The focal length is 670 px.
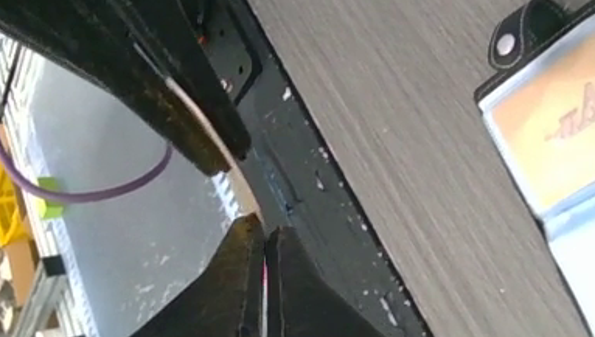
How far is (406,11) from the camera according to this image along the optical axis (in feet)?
1.263

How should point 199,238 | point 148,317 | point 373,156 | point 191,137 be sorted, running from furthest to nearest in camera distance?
point 148,317
point 199,238
point 373,156
point 191,137

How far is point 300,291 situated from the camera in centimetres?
9.7

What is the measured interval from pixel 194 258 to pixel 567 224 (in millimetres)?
368

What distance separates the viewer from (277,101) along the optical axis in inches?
19.17

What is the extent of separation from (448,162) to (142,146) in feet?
1.254

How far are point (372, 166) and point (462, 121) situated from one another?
0.246ft

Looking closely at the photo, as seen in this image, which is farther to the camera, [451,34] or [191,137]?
[451,34]

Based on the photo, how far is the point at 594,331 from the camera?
11.91 inches

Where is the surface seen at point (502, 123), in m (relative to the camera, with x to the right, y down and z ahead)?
(0.100, -0.022, 0.330)

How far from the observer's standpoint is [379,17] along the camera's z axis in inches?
15.80

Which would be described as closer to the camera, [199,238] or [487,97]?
[487,97]

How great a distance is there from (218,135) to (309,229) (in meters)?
0.328

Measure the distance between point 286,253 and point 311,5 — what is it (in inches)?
14.09

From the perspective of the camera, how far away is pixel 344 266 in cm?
44.4

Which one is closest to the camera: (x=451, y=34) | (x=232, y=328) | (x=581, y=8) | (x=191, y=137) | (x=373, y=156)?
(x=232, y=328)

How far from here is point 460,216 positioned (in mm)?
368

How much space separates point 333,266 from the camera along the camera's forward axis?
454mm

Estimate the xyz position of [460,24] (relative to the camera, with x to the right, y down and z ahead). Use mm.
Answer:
(86, -77, 356)

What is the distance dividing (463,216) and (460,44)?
92 mm

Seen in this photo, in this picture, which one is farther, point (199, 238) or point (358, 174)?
point (199, 238)

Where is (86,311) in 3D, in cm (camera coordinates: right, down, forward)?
(-26.4, 17.8, 83.6)

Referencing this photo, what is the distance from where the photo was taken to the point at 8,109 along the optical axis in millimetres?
1034
